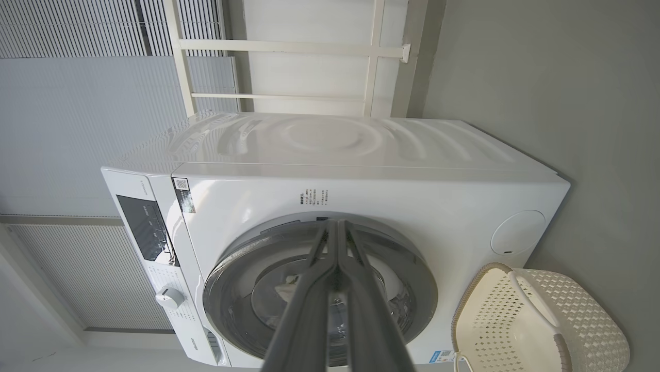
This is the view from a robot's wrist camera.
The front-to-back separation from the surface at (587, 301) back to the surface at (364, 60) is 71.7 cm.
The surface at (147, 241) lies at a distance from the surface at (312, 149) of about 33.5 cm.
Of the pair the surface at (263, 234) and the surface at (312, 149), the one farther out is the surface at (312, 149).
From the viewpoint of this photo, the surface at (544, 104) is 48.5 cm away.
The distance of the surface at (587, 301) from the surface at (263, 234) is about 47.9 cm.
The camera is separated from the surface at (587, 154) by 40.2 cm.
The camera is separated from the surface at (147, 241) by 43.7 cm.
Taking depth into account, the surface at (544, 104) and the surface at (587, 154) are 13.7 cm apart.
